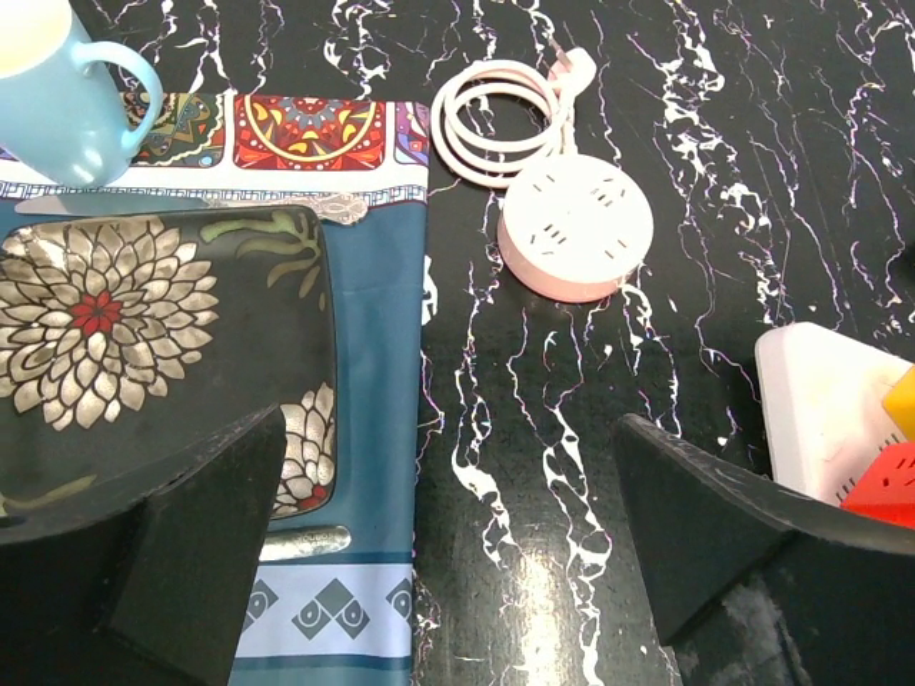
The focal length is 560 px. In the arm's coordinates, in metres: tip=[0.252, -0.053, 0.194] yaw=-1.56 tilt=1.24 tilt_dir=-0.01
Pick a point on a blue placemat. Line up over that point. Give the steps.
Blue placemat: pixel (375, 430)
Where the gripper would land: (431, 497)
Error right in the picture ≈ -0.035 m
Error up in the picture ≈ 0.036 m
Picture right, in the arm's axes = (cos(yaw), sin(yaw)) = (cos(-1.56), sin(-1.56)) = (0.011, -1.000)
Picture up, in the arm's axes = (-sin(yaw), cos(yaw)) = (1.000, 0.011)
Move = error right × picture right + error up × picture up = -0.035 × (0.011, -1.000) + 0.036 × (1.000, 0.011) = (0.036, 0.035) m
Goal = tip + move = (0.252, -0.053) + (0.036, 0.035) = (0.288, -0.018) m
Length of the move = √(0.036² + 0.035²) = 0.050 m
Lined up before moving (within 0.02 m)? 0.050 ≥ 0.02, so no
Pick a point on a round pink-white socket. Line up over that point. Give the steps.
Round pink-white socket: pixel (575, 230)
Where the gripper would land: (431, 497)
Error right in the picture ≈ 0.087 m
Error up in the picture ≈ 0.167 m
Picture right, in the arm's axes = (cos(yaw), sin(yaw)) = (cos(-1.56), sin(-1.56)) = (0.011, -1.000)
Picture up, in the arm's axes = (-sin(yaw), cos(yaw)) = (1.000, 0.011)
Move = error right × picture right + error up × picture up = 0.087 × (0.011, -1.000) + 0.167 × (1.000, 0.011) = (0.168, -0.085) m
Goal = tip + move = (0.252, -0.053) + (0.168, -0.085) = (0.420, -0.138) m
Length of the move = √(0.168² + (-0.085)²) = 0.188 m
Lined up before moving (within 0.02 m)? 0.188 ≥ 0.02, so no
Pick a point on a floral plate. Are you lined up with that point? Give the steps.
Floral plate: pixel (130, 329)
Where the gripper would land: (431, 497)
Error right in the picture ≈ -0.185 m
Error up in the picture ≈ 0.094 m
Picture right, in the arm's axes = (cos(yaw), sin(yaw)) = (cos(-1.56), sin(-1.56)) = (0.011, -1.000)
Picture up, in the arm's axes = (-sin(yaw), cos(yaw)) = (1.000, 0.011)
Move = error right × picture right + error up × picture up = -0.185 × (0.011, -1.000) + 0.094 × (1.000, 0.011) = (0.092, 0.186) m
Goal = tip + move = (0.252, -0.053) + (0.092, 0.186) = (0.344, 0.133) m
Length of the move = √(0.092² + 0.186²) = 0.208 m
Lined up (within 0.02 m)? 0.208 ≥ 0.02, so no
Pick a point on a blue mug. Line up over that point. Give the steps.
Blue mug: pixel (65, 86)
Where the gripper would land: (431, 497)
Error right in the picture ≈ -0.211 m
Error up in the picture ≈ 0.206 m
Picture right, in the arm's axes = (cos(yaw), sin(yaw)) = (cos(-1.56), sin(-1.56)) = (0.011, -1.000)
Picture up, in the arm's axes = (-sin(yaw), cos(yaw)) = (1.000, 0.011)
Move = error right × picture right + error up × picture up = -0.211 × (0.011, -1.000) + 0.206 × (1.000, 0.011) = (0.204, 0.213) m
Goal = tip + move = (0.252, -0.053) + (0.204, 0.213) = (0.456, 0.160) m
Length of the move = √(0.204² + 0.213²) = 0.295 m
Lined up before moving (within 0.02 m)? 0.295 ≥ 0.02, so no
